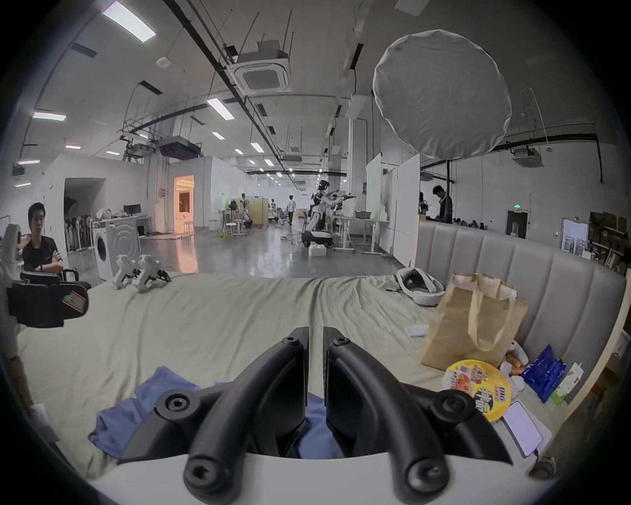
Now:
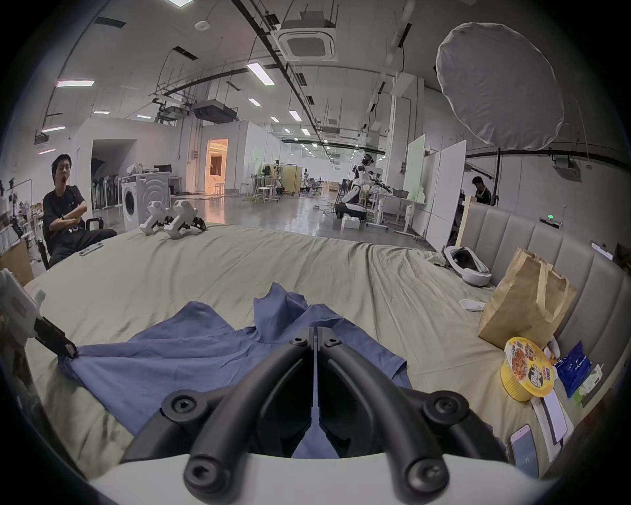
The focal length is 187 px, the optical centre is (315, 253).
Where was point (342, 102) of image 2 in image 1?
[301, 129]
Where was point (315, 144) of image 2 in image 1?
[279, 173]
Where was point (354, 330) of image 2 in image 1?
hidden
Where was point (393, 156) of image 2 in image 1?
[354, 178]
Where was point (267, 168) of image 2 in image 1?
[233, 203]
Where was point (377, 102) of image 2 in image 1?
[335, 125]
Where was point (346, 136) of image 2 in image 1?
[309, 162]
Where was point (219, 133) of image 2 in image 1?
[185, 169]
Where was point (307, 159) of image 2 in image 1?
[274, 188]
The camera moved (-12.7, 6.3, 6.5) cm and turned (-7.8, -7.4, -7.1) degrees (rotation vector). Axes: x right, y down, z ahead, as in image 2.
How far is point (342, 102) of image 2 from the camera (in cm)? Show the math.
Match in image 1: (301, 129)
Lens distortion: too large to triangulate
Estimated depth ≈ 543.9 cm
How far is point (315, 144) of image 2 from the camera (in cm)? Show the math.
Match in image 1: (279, 173)
Lens distortion: too large to triangulate
Estimated depth ≈ 631.9 cm
